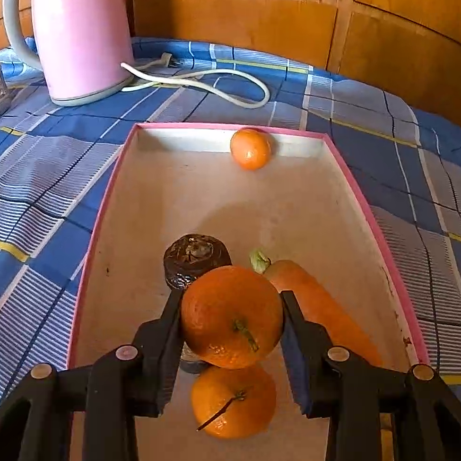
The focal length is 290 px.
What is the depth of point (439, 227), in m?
0.247
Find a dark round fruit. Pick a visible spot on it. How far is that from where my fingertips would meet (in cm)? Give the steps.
Where the fingertips would meet: at (229, 296), depth: about 13.1 cm
Dark round fruit: at (195, 259), depth: about 16.8 cm
Forward = object depth - fingertip depth = 16.8 - 13.1 = 3.7 cm
Right of the fingertips: about -2.0 cm
Down from the fingertips: about -1.2 cm
Distance = sqrt(forward^2 + right^2 + down^2) = sqrt(3.7^2 + (-2.0)^2 + (-1.2)^2) = 4.4 cm
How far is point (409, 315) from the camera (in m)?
0.147
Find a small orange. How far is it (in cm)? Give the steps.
Pixel: (250, 148)
Edges: (230, 149), (273, 149)
Size in pixels = 273 - 230 = 43 px
True size: about 3.9 cm
Distance from the camera = focal length * true size / size in pixels = 290 * 3.9 / 43 = 26.3 cm
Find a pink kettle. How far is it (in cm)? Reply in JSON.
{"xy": [74, 19], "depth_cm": 27.2}
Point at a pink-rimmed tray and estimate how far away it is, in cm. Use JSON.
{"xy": [101, 222], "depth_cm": 17.7}
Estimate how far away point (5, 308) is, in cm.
15.1
